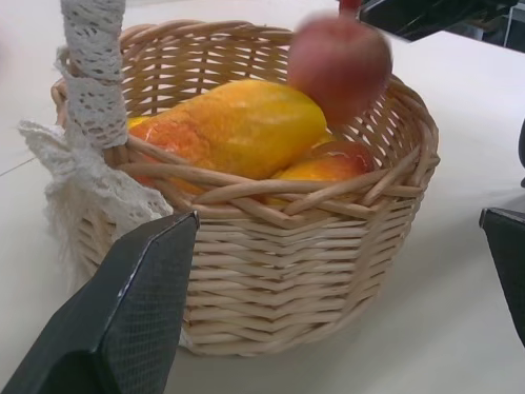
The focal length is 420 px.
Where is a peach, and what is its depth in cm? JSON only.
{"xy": [340, 66], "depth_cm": 22.6}
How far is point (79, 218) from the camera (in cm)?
16.4
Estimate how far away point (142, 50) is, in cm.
24.9
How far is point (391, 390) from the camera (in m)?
0.202
